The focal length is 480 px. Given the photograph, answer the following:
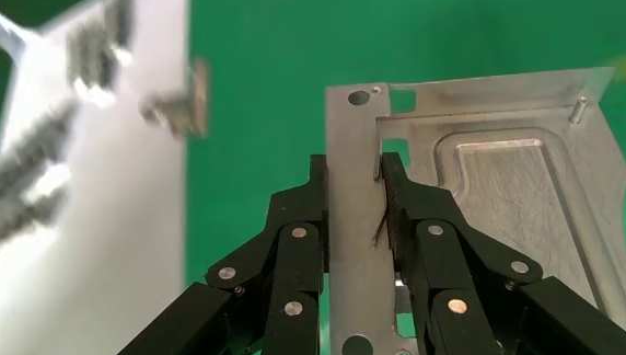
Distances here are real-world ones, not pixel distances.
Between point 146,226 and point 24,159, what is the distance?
25.0 cm

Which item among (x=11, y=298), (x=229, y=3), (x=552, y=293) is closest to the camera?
(x=552, y=293)

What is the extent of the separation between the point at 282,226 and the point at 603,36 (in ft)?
0.778

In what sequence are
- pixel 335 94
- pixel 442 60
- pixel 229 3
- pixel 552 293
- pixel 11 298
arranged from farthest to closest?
pixel 11 298
pixel 229 3
pixel 442 60
pixel 335 94
pixel 552 293

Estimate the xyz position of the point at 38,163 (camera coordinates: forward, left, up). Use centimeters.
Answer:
(63.3, 36.2, 1.8)

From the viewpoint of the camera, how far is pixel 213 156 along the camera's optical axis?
0.362 m

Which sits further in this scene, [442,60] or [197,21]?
[197,21]

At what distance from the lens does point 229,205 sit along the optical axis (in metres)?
0.339

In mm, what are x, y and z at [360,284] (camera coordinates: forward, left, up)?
(141, -14, -31)

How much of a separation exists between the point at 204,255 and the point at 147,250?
204 mm

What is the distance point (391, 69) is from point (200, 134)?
0.157m

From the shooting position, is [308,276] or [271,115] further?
[271,115]

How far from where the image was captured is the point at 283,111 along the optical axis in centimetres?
34.7

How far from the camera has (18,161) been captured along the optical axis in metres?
0.645

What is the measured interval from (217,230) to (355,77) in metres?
0.144

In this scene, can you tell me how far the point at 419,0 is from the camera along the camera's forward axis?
1.075 feet

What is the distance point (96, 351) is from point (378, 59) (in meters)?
0.402

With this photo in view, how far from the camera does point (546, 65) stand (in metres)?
0.270

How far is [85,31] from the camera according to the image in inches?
27.56

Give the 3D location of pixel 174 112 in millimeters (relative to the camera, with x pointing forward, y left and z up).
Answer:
(399, 116, 55)

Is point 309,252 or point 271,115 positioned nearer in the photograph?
point 309,252

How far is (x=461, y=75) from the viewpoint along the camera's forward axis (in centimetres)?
29.3

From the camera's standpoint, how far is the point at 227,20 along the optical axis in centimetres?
41.1
